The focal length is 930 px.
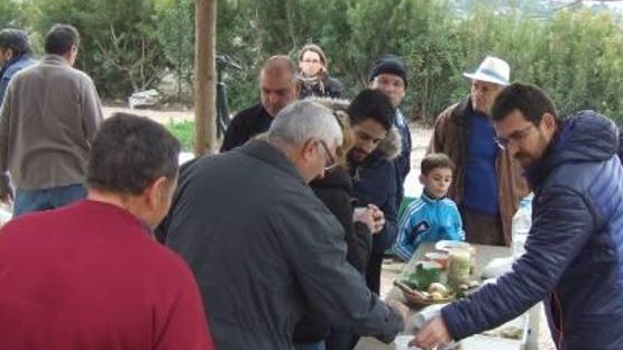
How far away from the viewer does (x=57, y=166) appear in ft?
18.2

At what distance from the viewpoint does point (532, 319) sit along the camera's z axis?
3733 millimetres

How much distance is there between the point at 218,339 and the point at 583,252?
1.20 metres

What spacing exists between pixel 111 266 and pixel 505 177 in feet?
12.1

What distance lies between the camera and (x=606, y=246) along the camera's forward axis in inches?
113

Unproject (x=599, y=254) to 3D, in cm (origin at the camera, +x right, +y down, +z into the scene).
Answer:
(91, 25, 288)

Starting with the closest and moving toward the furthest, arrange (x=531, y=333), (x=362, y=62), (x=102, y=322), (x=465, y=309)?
(x=102, y=322) → (x=465, y=309) → (x=531, y=333) → (x=362, y=62)

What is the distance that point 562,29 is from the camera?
1609 cm

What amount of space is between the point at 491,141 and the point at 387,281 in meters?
2.45

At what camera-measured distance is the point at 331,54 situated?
18007mm

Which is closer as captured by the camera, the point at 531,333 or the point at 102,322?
the point at 102,322

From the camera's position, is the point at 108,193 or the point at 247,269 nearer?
the point at 108,193

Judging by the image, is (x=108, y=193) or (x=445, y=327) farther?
(x=445, y=327)

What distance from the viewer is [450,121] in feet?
17.5

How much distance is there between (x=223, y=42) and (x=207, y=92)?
43.3ft

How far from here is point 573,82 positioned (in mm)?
15776

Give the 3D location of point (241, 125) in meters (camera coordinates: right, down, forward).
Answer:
(-0.34, -0.25, 4.69)

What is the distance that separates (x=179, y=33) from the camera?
60.0 ft

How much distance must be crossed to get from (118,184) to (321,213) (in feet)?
2.48

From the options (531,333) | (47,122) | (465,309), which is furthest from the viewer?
(47,122)

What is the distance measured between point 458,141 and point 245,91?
13223mm

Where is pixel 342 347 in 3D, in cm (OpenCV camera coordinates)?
(13, 74, 398)

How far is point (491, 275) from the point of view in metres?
4.12
